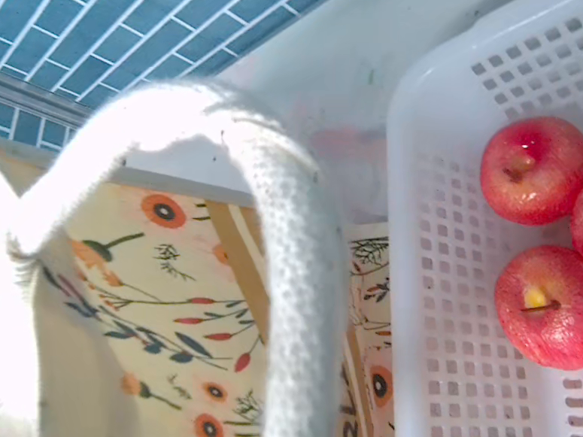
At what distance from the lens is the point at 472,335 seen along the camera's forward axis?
29.6 cm

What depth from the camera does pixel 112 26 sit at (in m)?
0.686

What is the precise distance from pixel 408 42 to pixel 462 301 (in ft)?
0.858

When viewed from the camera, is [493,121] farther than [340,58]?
No

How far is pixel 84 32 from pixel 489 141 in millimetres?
587

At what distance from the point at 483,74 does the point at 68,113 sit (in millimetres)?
761

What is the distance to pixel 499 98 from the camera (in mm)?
316

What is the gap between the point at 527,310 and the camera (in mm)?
273

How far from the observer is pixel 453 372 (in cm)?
28.6

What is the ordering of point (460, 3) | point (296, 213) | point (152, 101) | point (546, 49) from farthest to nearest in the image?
point (460, 3)
point (546, 49)
point (152, 101)
point (296, 213)

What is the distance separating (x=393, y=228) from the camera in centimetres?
29.7

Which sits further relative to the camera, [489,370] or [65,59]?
[65,59]

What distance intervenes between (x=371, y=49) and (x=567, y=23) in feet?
0.836

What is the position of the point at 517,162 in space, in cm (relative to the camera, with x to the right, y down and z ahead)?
(13.3, -3.1, 29.9)

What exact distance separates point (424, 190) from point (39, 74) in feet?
2.365

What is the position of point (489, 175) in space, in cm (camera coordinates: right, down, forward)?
(12.0, -2.5, 30.8)

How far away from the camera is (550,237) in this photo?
0.318m

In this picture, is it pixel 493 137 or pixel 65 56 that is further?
pixel 65 56

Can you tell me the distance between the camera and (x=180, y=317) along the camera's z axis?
0.819ft

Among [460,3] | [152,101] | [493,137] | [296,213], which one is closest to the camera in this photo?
[296,213]

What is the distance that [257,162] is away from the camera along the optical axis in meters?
0.082

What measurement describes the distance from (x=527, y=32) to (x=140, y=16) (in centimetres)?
53.5

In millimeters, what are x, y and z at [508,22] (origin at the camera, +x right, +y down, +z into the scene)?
(118, -100, 275)
